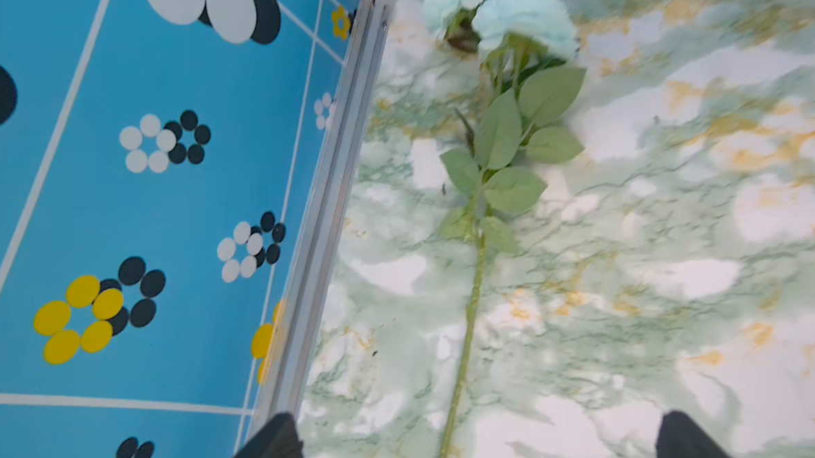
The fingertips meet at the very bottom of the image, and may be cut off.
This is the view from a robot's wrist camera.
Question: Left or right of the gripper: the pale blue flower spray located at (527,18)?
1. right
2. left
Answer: 1

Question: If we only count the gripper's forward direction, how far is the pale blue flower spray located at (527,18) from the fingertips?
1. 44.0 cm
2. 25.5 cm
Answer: 2

